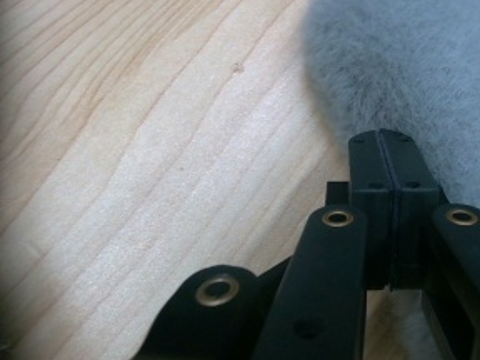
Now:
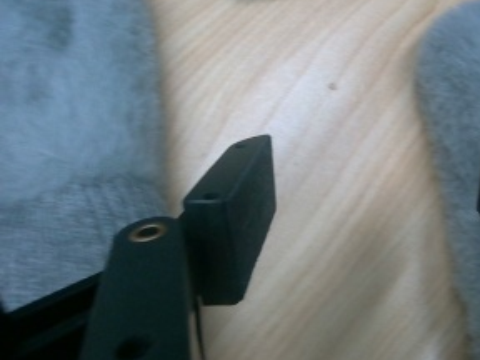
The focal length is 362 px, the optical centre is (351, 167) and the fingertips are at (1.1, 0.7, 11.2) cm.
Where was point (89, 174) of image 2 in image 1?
out of view
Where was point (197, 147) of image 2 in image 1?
[48, 149]
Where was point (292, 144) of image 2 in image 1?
[179, 141]
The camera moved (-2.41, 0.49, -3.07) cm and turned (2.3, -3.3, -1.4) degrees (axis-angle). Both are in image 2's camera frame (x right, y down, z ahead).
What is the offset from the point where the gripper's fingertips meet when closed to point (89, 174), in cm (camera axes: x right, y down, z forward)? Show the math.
Same point in image 1: out of view, so can't triangulate
Estimated depth ~ 10.9 cm
Right of the camera = (x - centre x) * depth / focal length = (89 - 351) * 10.9 / 362 = -7.9 cm
Down from the camera = (y - centre y) * depth / focal length = (174 - 167) * 10.9 / 362 = 0.2 cm
Offset = (right, down, depth) - fingertips = (-7.9, 0.2, 10.9) - (1.1, 0.7, 11.2) = (-9.0, -0.5, -0.3) cm
Is that point where the fingertips would close? no
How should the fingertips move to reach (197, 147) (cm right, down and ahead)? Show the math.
Same point in image 1: (48, 149)
Lens distortion: small
With the camera's turn undone = (48, 149) rotated by (-2.3, 3.3, 1.4) degrees = (83, 157)
Parallax in x = 83 - 197 = -114 px
Pixels from centre = 83 - 351 = -268 px
Depth = (focal length * move right - pixels from centre * move ahead) / parallax = (362 * (-2.41) - (-268) * (-3.07)) / (-114) = (-872.42 - 822.76) / (-114) = -1695.18 / (-114) = 14.9 cm
Right of the camera = (x - centre x) * depth / focal length = (197 - 351) * 14.9 / 362 = -6.3 cm
Down from the camera = (y - centre y) * depth / focal length = (147 - 167) * 14.9 / 362 = -0.8 cm
Offset = (right, down, depth) - fingertips = (-6.3, -0.8, 14.9) - (1.1, 0.7, 11.2) = (-7.4, -1.5, 3.7) cm
Is that point where the fingertips would close? no
